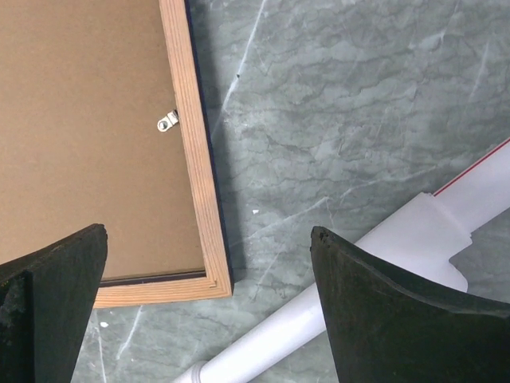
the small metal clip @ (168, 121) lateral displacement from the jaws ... Left 1.1 inches.
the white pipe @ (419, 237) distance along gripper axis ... 0.4 inches.
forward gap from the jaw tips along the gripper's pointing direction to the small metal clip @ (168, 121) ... 3.9 inches.
